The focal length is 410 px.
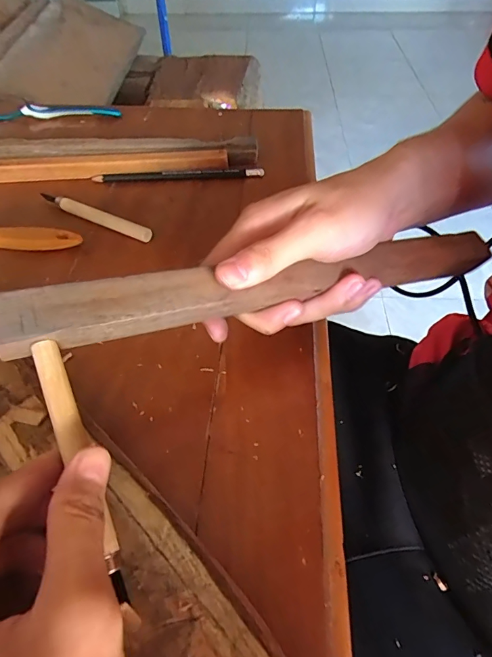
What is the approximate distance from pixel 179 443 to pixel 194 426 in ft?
0.046

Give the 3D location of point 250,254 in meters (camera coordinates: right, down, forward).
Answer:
(0.002, -0.040, 0.220)

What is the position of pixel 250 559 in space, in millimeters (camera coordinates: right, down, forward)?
(2, 116, 205)

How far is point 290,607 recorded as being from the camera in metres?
0.194

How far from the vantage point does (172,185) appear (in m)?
0.417

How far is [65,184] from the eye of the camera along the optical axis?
428mm

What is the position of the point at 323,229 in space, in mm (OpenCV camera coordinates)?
(42, -54, 219)

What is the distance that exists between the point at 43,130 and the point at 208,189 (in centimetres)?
28.3

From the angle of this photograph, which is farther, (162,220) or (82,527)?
(162,220)

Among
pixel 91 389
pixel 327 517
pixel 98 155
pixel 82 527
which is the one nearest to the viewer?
pixel 82 527

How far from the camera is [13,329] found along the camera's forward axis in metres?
0.184

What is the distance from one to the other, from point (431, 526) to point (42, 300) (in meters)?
0.302

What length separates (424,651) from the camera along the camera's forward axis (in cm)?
26.0

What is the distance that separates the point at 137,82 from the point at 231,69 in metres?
0.291

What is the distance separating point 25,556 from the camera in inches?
6.25

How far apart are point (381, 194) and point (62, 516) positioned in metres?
0.224

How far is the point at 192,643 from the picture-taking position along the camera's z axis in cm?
15.3

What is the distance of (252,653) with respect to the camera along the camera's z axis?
151mm

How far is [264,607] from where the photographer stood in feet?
0.630

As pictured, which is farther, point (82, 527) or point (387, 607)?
point (387, 607)

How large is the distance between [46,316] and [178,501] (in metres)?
0.120

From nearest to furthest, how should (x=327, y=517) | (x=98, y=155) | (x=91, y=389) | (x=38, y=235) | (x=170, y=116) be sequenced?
(x=327, y=517), (x=91, y=389), (x=38, y=235), (x=98, y=155), (x=170, y=116)

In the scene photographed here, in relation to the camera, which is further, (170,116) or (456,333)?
(170,116)
